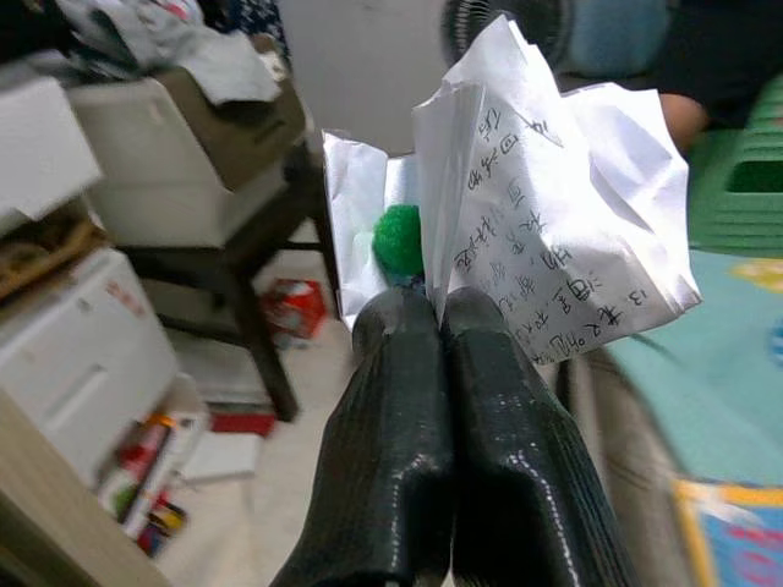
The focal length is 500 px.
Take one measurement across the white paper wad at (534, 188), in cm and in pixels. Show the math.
Real span ≈ 8.5 cm
Edge pixels: (331, 211), (686, 172)
Span in pixels = √((686 - 331)² + (211 - 172)²) = 357 px
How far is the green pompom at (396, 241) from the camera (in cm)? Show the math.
Real span ≈ 1.7 cm
Edge pixels: (394, 206), (398, 274)
Span in pixels = √((398 - 394)² + (274 - 206)²) = 68 px
Distance from the camera = focal length · real span / span in pixels = 500 · 1.7 / 68 = 12.5 cm
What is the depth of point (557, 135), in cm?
10.6
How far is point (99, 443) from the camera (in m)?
0.868
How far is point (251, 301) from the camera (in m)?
0.948
